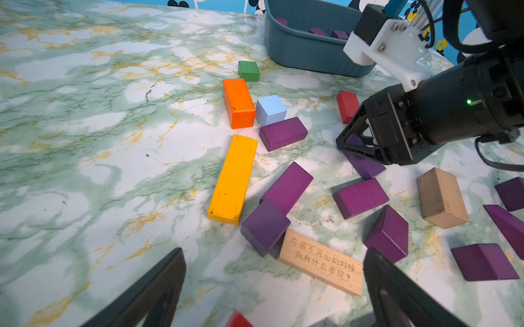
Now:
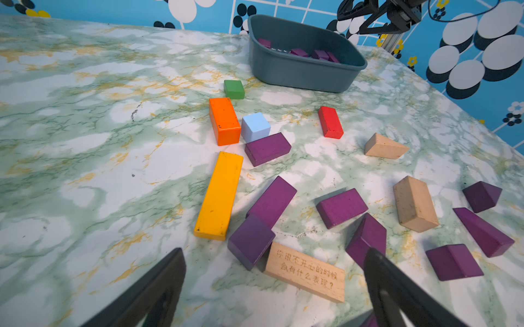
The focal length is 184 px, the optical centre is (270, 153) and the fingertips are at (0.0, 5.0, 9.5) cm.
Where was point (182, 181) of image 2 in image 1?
[195, 163]
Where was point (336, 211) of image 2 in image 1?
[355, 201]
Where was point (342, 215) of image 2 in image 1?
[361, 205]
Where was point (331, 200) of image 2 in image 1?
[349, 190]
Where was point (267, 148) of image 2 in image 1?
[282, 133]
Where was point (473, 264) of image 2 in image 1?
[508, 266]
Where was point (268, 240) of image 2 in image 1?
[283, 227]
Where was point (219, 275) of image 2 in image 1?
[231, 259]
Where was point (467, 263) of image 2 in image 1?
[501, 264]
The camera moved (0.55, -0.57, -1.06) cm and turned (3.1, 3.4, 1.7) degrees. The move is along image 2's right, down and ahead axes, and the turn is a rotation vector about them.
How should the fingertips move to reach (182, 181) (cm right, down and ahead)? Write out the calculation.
Match in image 1: (195, 163)
Lens distortion: small
Corrected for the turn = (195, 163) rotated by (-3.1, -3.4, -1.7) degrees = (182, 176)
Parallax in y = 176 - 181 = -5 px, too small to triangulate
Depth ≈ 20.7 cm
Right of the camera ≈ -10.0 cm
Down from the camera ≈ 3.0 cm
Offset = (right, down, depth) - fingertips = (-10.0, 3.0, 20.7) - (0.0, 5.0, 9.5) = (-10.0, -2.0, 11.2) cm
If I closed now, would that point be between the fingertips? no
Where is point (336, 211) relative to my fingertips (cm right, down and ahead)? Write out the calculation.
Match in image 1: (355, 201)
Lens distortion: small
Corrected for the turn = (355, 201) rotated by (-3.1, -3.4, -1.7) degrees = (345, 208)
Parallax in x = 345 - 336 = 9 px, too small to triangulate
Depth ≈ 21.7 cm
Right of the camera ≈ 7.8 cm
Down from the camera ≈ 6.4 cm
Offset = (right, down, depth) - fingertips = (7.8, 6.4, 21.7) - (0.0, 5.0, 9.5) = (7.8, 1.4, 12.2) cm
If I closed now, would that point be between the fingertips? no
